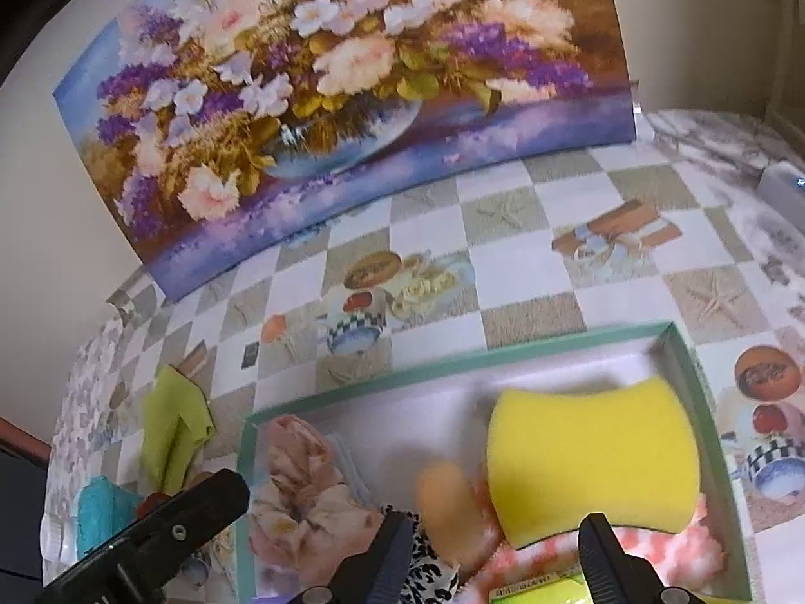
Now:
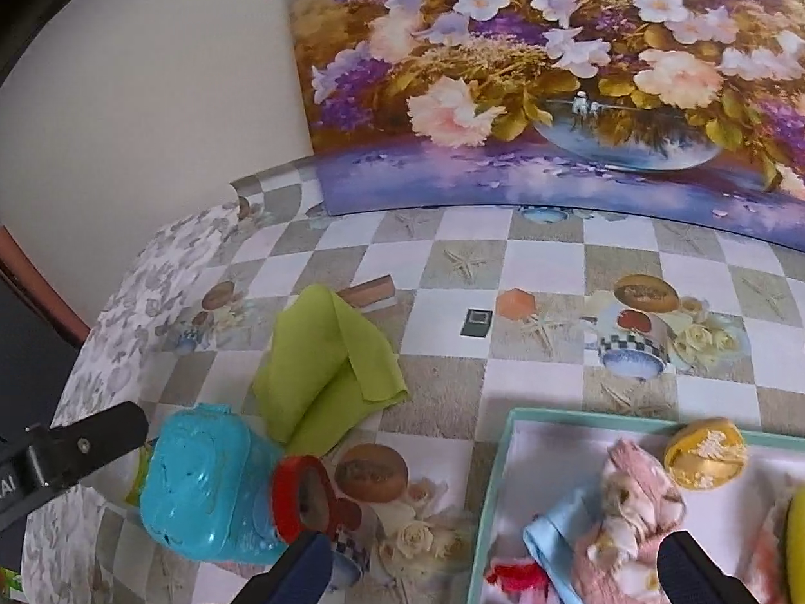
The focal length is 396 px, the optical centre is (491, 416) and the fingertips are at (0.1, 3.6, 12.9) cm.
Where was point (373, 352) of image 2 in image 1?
[192, 406]
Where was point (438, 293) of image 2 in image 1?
[228, 342]
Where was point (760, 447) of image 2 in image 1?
[479, 371]
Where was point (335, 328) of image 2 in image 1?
[170, 398]
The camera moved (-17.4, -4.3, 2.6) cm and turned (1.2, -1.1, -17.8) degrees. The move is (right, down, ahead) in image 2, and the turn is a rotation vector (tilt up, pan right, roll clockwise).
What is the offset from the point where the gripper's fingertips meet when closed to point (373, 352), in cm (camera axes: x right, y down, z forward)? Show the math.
Match in image 1: (192, 406)
Lens distortion: too large to triangulate
Depth by eye ≈ 27.7 cm
Right of the camera ≈ -8.5 cm
Down from the camera ≈ -4.6 cm
From the fingertips = (right, down, depth) − fingertips = (-8.5, -4.6, 27.7) − (0.1, 3.6, 12.9) = (-8.6, -8.2, 14.8) cm
Would the fingertips close on that exact spot? no
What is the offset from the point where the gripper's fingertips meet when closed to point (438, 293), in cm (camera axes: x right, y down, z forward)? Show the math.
Match in image 1: (228, 342)
Lens distortion: too large to triangulate
Depth by eye ≈ 30.2 cm
Right of the camera ≈ -4.2 cm
Down from the camera ≈ -9.7 cm
From the fingertips = (right, down, depth) − fingertips = (-4.2, -9.7, 30.2) − (0.1, 3.6, 12.9) = (-4.3, -13.3, 17.3) cm
Would the fingertips close on that exact spot? no
